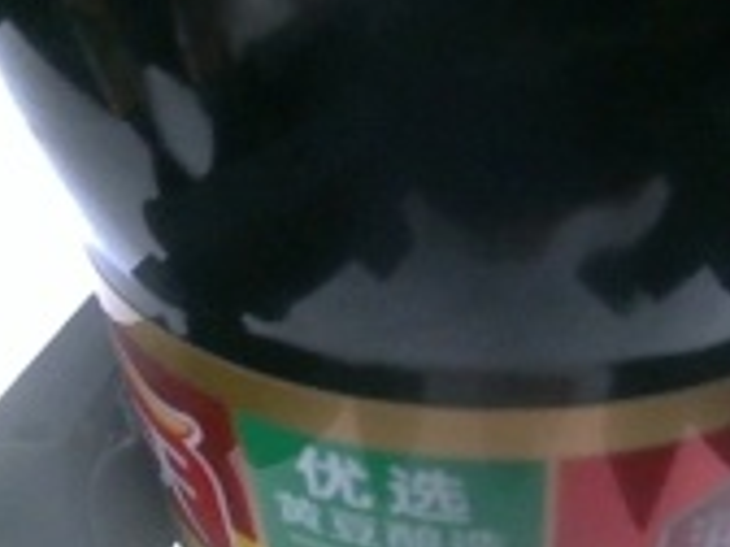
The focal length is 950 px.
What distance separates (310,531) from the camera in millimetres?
57

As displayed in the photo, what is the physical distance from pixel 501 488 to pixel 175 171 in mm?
24

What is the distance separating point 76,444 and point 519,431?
0.039m

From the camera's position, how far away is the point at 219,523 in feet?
0.206

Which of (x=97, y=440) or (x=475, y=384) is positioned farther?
(x=97, y=440)

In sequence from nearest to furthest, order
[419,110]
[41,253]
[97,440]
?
[419,110], [97,440], [41,253]

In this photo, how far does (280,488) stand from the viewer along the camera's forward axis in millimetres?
56

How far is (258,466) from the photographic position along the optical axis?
5.6cm

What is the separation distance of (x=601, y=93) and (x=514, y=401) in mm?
18

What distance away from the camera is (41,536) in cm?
7.1

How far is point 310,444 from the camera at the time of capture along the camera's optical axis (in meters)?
0.053

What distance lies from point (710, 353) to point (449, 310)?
14 millimetres

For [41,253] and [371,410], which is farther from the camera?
[41,253]

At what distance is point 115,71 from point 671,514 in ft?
0.128

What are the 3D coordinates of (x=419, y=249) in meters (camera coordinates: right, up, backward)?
(0.003, 0.001, -0.043)

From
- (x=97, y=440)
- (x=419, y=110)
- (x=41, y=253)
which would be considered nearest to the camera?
(x=419, y=110)

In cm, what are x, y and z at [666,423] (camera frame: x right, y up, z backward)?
(1.6, -0.8, -5.1)

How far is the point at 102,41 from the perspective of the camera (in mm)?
42

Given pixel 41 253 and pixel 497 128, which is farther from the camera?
pixel 41 253

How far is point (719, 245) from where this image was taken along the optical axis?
44mm

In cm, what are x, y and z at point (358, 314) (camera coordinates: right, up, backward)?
(0.0, -0.2, -4.7)

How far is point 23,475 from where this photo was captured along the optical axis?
70mm
